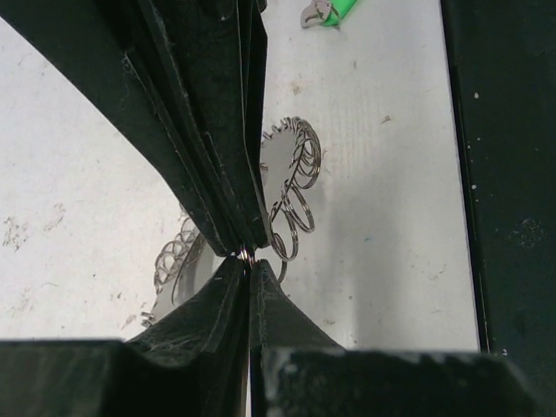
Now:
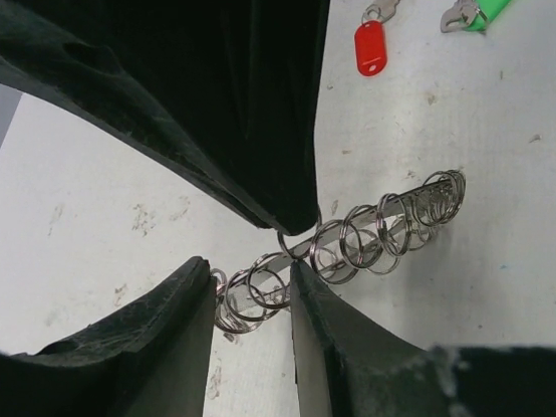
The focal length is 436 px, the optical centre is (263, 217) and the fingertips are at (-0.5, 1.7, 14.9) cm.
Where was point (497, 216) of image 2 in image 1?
[359, 193]
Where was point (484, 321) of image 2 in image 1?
[353, 291]
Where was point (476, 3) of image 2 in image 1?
[329, 1]
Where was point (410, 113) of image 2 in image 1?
[278, 103]
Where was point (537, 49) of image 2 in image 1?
[383, 41]
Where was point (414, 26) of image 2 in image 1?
[278, 23]
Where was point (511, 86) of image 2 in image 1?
[363, 74]
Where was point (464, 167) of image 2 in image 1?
[328, 150]
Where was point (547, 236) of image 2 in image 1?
[402, 206]
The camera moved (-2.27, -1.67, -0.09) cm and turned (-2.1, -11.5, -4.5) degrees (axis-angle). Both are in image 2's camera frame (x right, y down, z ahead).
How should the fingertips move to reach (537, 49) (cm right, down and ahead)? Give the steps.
In image 1: (383, 41)
Lens distortion: small, but the shift is too small to rely on once the turn is undone
Estimated depth ≈ 26.3 cm
Right of the camera ≈ 16.8 cm
Down from the camera ≈ -10.3 cm
From the fingertips = (right, down, depth) - fingertips = (16.8, -10.3, 26.3) - (-0.5, 1.7, 14.9) = (17.3, -12.0, 11.4) cm
Between the fingers? no
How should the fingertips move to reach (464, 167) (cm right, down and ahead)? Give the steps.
In image 1: (328, 150)
Lens distortion: small
Without the rotation = (328, 150) rotated by (2.1, 11.5, 4.5) degrees = (428, 139)
Parallax in x = 428 - 464 = -36 px
Pixels from centre = 428 - 263 = 165 px
Depth = (focal length × move right - pixels from centre × move ahead) / parallax = (436 × (-2.27) - 165 × (-0.09)) / (-36) = (-989.72 - (-14.85)) / (-36) = -974.87 / (-36) = 27.1 cm
Right of the camera = (x - centre x) × depth / focal length = (464 - 263) × 27.1 / 436 = 12.5 cm
Down from the camera = (y - centre y) × depth / focal length = (167 - 217) × 27.1 / 436 = -3.1 cm
From the fingertips = (right, down, depth) - fingertips = (12.5, -3.1, 27.1) - (-0.5, 1.7, 14.9) = (13.0, -4.8, 12.2) cm
Between the fingers? no
